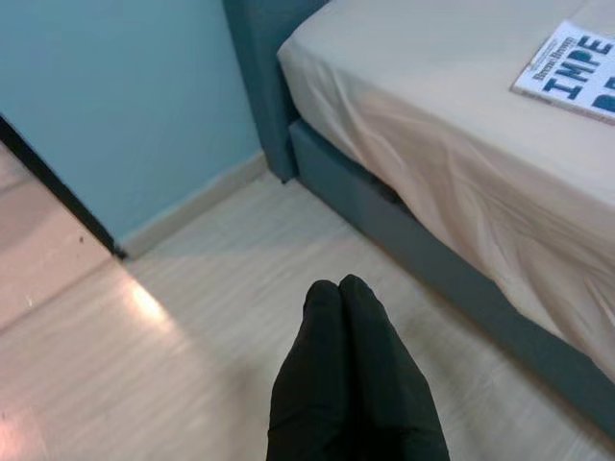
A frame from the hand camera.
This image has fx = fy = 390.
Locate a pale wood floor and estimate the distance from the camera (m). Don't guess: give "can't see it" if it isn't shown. column 221, row 327, 0.836 metres
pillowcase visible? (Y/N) N
